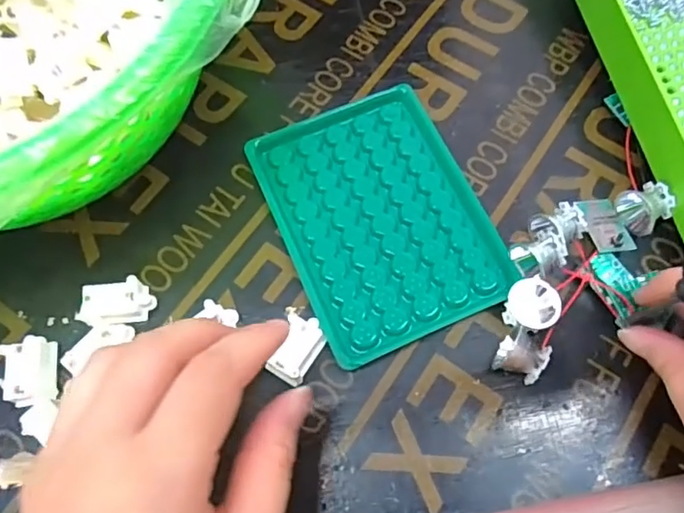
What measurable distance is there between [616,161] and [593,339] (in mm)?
95

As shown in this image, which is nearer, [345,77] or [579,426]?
[579,426]

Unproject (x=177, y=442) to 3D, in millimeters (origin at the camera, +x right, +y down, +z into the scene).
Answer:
(-45, 51, 152)

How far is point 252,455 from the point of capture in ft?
0.589

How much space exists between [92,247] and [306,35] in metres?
0.165

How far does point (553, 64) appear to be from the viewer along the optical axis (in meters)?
0.305

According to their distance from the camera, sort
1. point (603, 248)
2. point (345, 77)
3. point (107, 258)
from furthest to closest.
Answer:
point (345, 77) > point (107, 258) > point (603, 248)

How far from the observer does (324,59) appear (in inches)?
12.38

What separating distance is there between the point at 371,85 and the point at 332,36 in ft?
0.135

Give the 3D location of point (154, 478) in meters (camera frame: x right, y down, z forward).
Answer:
(-0.049, 0.058, 0.146)

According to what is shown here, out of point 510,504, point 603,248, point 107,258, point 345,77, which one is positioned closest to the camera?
point 510,504

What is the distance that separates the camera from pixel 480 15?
319 millimetres

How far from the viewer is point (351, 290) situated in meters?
0.258

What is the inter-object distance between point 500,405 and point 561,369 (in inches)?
1.27

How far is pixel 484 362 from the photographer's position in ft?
0.804

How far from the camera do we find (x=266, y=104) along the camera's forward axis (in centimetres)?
30.5

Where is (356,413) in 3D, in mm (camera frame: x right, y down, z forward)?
(7, 69, 241)

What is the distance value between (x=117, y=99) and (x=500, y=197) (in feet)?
0.586

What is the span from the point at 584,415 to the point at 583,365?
0.071ft

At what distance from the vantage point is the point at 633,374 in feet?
0.783

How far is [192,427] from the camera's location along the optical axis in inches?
6.14

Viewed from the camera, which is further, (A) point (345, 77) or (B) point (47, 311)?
(A) point (345, 77)

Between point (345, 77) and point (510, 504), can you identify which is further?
point (345, 77)
